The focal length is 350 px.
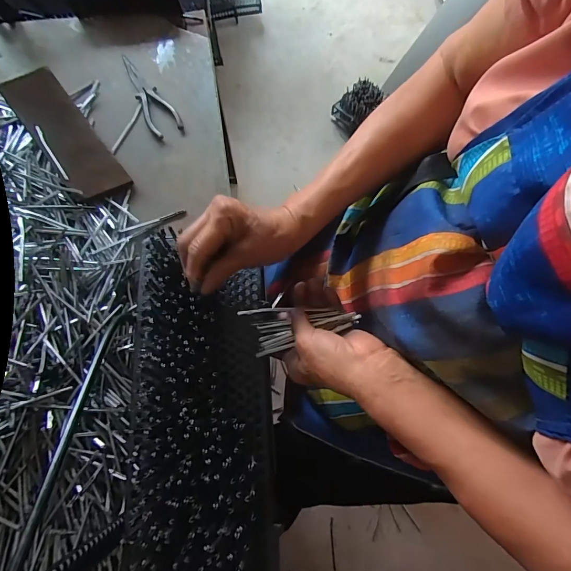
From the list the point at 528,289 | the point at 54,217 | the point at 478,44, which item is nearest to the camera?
the point at 528,289

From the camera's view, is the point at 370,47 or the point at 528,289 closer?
the point at 528,289

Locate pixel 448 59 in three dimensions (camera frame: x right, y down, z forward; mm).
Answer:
(142, -197, 304)

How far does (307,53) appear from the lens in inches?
48.30

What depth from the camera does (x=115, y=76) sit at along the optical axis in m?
0.58

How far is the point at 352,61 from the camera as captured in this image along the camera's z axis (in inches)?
47.69

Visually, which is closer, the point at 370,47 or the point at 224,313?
the point at 224,313

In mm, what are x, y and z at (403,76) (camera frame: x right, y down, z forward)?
(369, -654, 1089)

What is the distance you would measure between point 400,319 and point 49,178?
53.0 cm

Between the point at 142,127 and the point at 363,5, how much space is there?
1.18 meters

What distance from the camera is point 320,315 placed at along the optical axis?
15.04 inches

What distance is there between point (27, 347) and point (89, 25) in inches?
23.02

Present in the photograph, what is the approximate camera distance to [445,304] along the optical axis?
0.27m

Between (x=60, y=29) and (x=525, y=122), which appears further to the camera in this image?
(x=60, y=29)

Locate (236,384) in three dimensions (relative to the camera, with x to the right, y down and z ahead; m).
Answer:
(-0.052, 0.105, 0.378)

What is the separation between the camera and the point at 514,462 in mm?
265

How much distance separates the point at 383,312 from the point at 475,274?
0.09 meters

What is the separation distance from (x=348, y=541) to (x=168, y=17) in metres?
1.15

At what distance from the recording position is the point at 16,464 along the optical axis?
0.41m

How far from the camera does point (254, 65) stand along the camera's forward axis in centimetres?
118.9

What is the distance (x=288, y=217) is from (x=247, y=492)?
25.8cm

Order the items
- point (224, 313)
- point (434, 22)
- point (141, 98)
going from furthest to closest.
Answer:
point (434, 22) > point (141, 98) > point (224, 313)

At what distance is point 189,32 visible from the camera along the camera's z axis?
0.60 m
